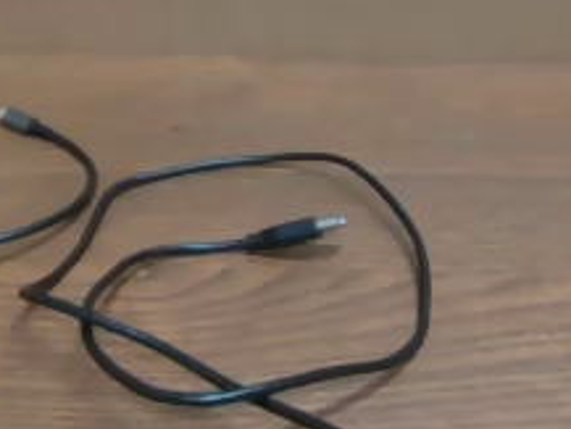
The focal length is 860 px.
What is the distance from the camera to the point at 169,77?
0.592 m

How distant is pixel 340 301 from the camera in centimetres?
38.6

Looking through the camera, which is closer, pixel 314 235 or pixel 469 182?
pixel 314 235

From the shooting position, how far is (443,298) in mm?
387

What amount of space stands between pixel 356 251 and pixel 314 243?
21 mm

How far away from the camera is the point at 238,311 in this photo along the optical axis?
1.249 ft

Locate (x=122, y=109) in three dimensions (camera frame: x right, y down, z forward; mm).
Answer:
(-104, -68, 548)

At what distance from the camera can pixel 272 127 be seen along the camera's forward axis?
0.526m

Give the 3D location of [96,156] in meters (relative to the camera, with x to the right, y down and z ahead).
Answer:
(-0.109, -0.034, 0.499)

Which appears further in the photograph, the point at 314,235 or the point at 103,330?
the point at 314,235

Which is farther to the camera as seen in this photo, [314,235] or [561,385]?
[314,235]

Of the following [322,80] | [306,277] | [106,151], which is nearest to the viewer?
[306,277]

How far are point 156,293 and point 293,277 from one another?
0.063 meters

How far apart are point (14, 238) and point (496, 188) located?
0.829ft

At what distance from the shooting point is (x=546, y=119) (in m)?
0.536

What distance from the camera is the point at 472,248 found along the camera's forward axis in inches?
16.54

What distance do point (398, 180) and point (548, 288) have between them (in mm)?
113

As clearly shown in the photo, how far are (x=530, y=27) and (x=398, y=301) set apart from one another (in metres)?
0.302

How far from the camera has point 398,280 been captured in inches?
15.68

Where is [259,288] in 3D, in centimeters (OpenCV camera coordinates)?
(-1.2, 3.3, 39.5)

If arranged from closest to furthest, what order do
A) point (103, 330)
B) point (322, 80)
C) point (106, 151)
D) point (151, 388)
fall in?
point (151, 388), point (103, 330), point (106, 151), point (322, 80)

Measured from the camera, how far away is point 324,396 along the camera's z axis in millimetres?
337

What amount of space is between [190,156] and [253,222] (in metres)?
0.080
